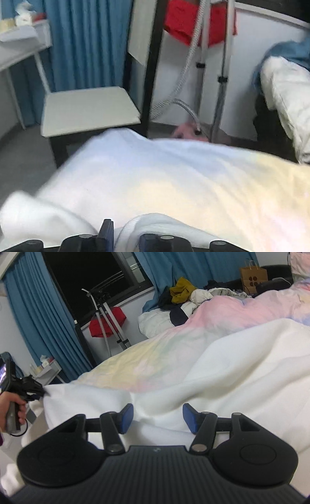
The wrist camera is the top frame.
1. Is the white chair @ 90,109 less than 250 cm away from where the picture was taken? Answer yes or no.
yes
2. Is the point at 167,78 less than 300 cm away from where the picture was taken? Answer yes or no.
yes
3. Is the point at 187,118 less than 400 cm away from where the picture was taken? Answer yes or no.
yes
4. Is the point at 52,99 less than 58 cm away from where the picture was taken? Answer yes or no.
no
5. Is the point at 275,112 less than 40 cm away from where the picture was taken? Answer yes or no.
no
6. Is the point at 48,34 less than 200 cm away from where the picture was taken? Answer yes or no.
yes
